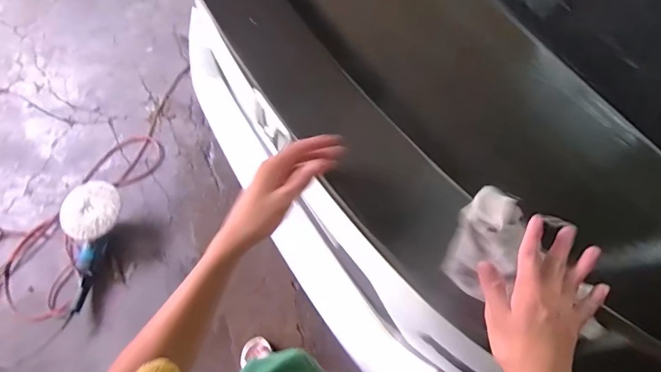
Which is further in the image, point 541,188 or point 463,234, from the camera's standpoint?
point 541,188

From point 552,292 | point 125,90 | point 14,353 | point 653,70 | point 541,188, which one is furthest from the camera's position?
point 125,90

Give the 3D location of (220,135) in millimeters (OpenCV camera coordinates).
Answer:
(-314, -143, 1129)

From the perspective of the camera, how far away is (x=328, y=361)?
1.320 meters

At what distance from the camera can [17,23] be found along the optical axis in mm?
1822

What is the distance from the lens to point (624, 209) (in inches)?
24.19

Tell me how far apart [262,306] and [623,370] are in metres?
1.036

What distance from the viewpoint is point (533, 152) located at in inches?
27.83

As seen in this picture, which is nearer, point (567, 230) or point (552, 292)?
point (552, 292)

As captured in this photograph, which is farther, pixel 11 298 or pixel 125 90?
pixel 125 90

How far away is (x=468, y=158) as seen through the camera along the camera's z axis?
2.475ft

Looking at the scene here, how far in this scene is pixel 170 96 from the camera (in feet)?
5.541

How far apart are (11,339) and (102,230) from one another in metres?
0.427

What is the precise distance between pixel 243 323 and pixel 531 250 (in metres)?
1.126

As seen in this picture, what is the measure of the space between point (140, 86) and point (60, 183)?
0.527 meters

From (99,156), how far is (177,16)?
0.810m

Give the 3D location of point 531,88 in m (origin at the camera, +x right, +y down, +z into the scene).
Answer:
(0.350, -0.169, 0.691)

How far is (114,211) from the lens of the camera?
134.1cm

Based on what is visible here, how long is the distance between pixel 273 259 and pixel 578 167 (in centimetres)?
97.9

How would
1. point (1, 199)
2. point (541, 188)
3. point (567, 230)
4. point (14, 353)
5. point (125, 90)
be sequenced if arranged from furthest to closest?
point (125, 90), point (1, 199), point (14, 353), point (541, 188), point (567, 230)

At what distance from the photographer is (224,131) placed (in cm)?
112.6

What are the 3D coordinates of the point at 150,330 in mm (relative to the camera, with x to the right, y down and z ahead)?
(-187, 150, 412)

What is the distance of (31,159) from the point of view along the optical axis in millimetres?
1518
